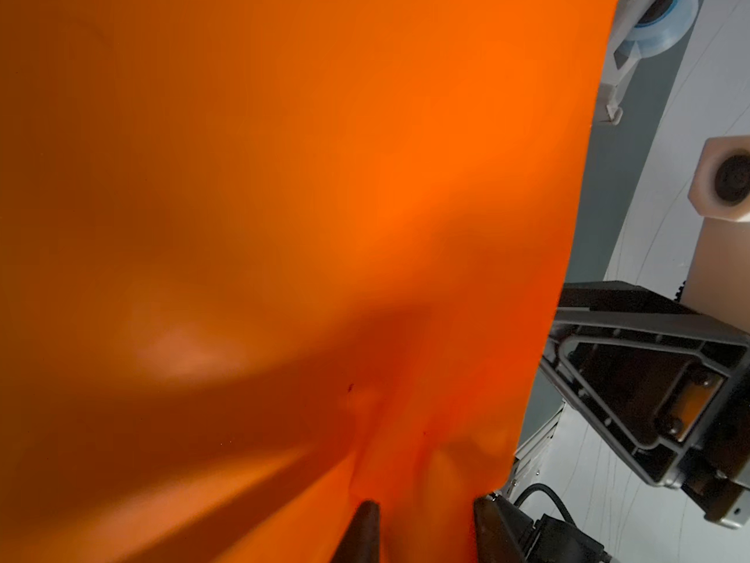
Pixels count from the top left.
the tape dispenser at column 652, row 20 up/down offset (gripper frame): up: 12.9 cm
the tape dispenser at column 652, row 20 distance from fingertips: 30.5 cm
